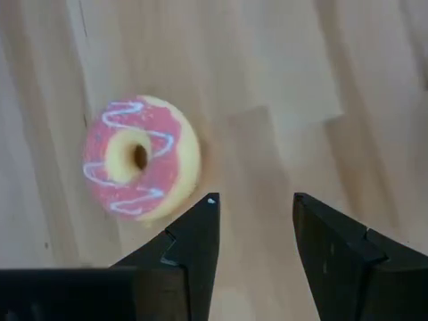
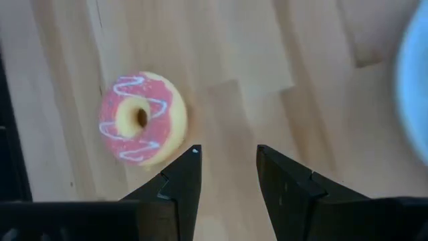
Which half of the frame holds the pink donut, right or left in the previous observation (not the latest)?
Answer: left
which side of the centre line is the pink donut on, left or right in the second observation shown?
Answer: left
